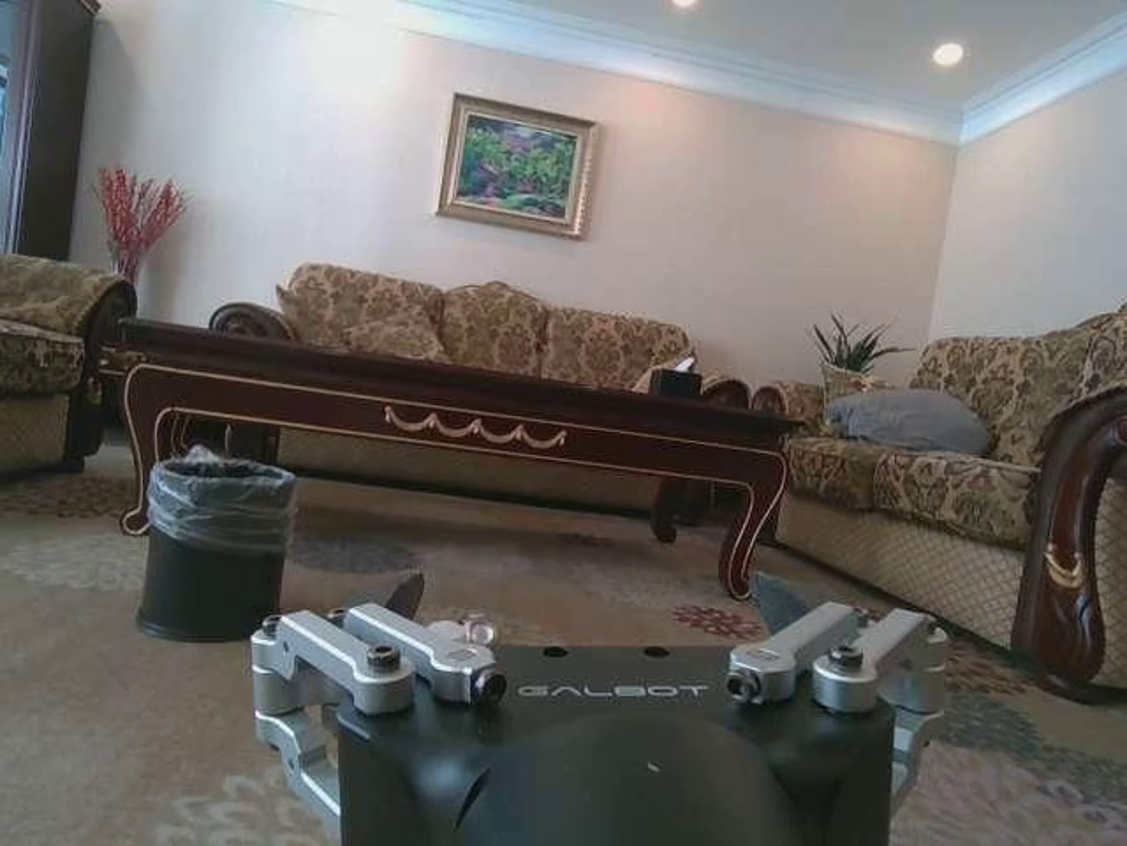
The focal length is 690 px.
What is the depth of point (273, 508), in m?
1.142
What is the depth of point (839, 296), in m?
4.008
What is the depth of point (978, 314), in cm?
373.3
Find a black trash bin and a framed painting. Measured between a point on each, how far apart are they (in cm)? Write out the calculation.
Black trash bin: at (220, 512), depth ~ 108.2 cm
Framed painting: at (518, 168), depth ~ 373.2 cm
Gap in the image plane ~ 157.3 cm
Depth gap = 373.2 - 108.2 = 265.0 cm
Total distance = sqrt(gap in the image plane**2 + depth gap**2) = sqrt(157.3**2 + 265.0**2) = 308.2 cm
